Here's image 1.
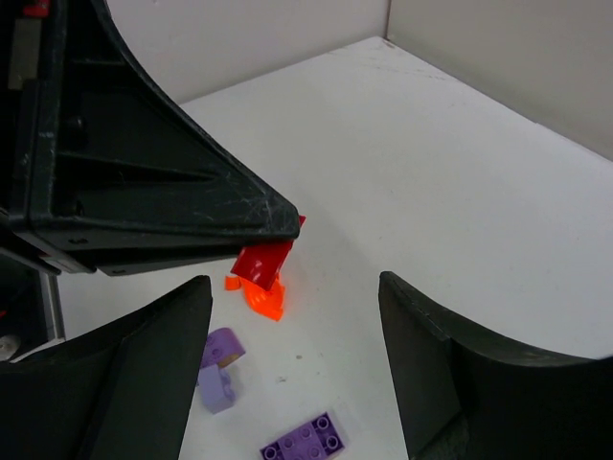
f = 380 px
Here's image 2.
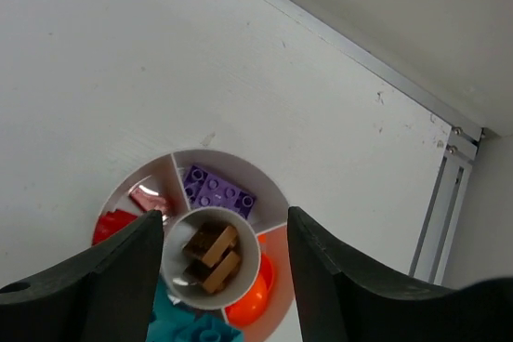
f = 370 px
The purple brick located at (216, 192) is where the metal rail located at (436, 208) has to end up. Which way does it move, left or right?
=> left
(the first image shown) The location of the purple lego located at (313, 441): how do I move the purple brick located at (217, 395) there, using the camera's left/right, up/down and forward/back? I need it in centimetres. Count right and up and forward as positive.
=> +8.3, -2.9, -1.9
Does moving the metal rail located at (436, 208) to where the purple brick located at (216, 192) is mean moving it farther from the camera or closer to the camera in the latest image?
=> closer
